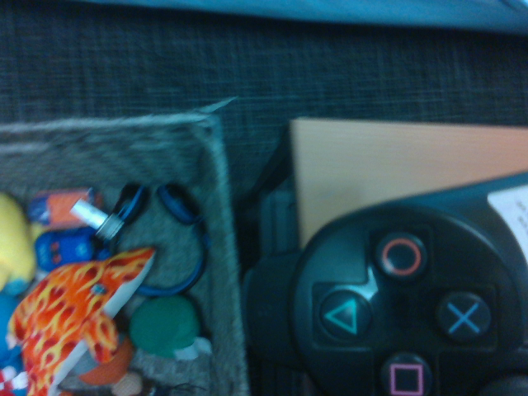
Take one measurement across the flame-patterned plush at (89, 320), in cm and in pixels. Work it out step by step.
Actual size ≈ 12.4 cm
Edges: (57, 268), (112, 356)
Size in the image = √((112 - 57)² + (356 - 268)²) = 104 px
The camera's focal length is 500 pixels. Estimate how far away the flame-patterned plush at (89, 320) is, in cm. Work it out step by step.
Distance from the camera = focal length × actual size / size in the image = 500 × 12.4 / 104 = 59.6 cm
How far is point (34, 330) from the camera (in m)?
0.584
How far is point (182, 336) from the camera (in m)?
0.649
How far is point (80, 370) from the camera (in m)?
0.612
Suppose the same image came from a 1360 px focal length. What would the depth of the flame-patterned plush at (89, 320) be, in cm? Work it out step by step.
Distance from the camera = focal length × actual size / size in the image = 1360 × 12.4 / 104 = 162.2 cm
